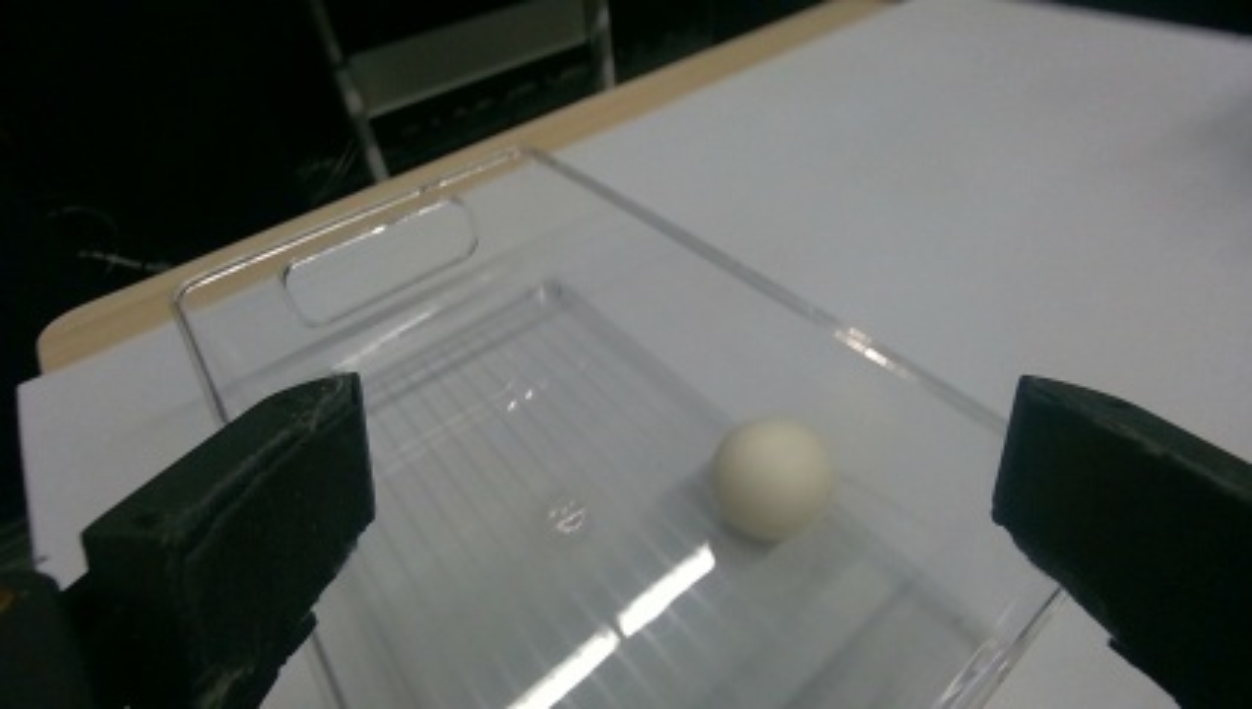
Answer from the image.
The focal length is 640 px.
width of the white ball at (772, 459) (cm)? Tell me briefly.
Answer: The width across the white ball at (772, 459) works out to 3.9 centimeters.
